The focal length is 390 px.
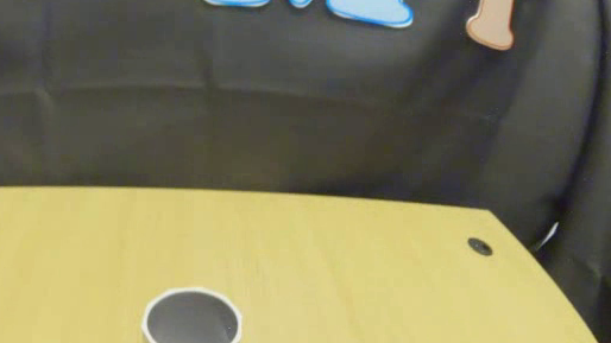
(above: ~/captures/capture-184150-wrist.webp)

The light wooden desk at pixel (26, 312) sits 32.0cm from the camera.
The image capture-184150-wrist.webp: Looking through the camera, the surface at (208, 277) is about 46.4cm away.
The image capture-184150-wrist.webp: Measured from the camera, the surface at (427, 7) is 66.2cm away.
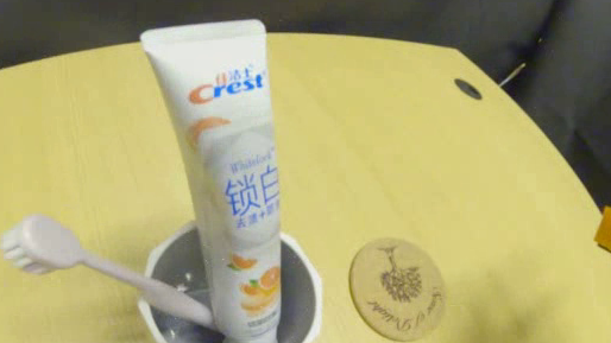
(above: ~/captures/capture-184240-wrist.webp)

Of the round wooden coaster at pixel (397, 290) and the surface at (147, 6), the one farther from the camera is the surface at (147, 6).
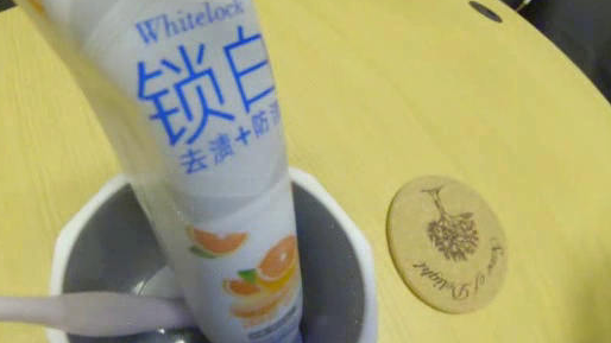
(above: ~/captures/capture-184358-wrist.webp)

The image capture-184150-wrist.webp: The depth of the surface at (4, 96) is 54.0cm.
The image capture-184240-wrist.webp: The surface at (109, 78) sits 38.3cm from the camera.
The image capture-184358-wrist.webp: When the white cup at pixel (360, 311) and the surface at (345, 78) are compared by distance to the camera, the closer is the white cup at pixel (360, 311).
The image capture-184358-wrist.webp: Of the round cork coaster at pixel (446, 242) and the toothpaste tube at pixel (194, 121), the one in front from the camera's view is the toothpaste tube.
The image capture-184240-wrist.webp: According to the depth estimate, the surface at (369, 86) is 52.6cm from the camera.
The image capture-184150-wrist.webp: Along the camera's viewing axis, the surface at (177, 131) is 66.7cm out.
